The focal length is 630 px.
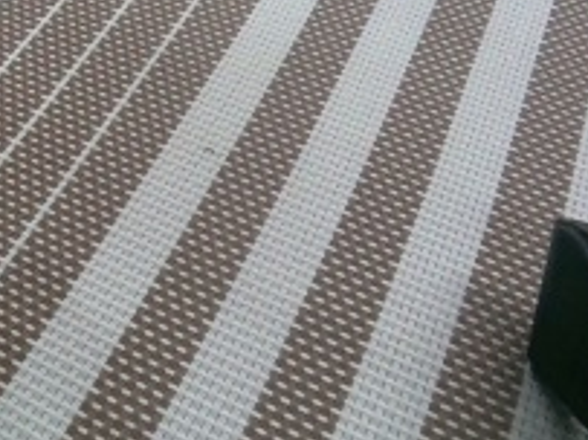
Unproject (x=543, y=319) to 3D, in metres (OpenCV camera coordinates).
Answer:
(0.032, 0.013, 0.091)

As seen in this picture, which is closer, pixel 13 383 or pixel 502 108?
pixel 13 383

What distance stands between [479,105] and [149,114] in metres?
0.063

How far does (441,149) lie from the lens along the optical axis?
0.398ft

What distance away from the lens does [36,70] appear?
11.6 cm

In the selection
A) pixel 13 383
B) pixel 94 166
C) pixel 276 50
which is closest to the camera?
pixel 13 383

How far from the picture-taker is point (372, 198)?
11.4cm

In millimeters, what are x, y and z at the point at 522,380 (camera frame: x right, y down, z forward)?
(33, 24, 102)

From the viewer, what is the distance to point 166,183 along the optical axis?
0.356 ft

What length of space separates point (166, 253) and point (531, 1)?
9.9 cm

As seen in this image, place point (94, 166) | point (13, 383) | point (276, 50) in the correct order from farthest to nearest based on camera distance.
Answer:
point (276, 50) > point (94, 166) > point (13, 383)

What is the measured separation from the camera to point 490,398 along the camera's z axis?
0.099 metres

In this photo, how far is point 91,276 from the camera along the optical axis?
9.8cm

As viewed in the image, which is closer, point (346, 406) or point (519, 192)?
point (346, 406)

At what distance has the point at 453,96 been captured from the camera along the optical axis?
12.8 cm

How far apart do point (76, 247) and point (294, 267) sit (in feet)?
0.118

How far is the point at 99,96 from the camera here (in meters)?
0.116

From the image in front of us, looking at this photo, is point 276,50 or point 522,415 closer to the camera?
point 522,415

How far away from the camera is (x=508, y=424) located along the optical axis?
0.098 metres

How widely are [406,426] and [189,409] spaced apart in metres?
0.031

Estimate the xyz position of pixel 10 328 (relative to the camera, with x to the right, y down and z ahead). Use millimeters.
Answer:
(-44, 17, 91)

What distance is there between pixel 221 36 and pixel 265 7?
1.3 centimetres
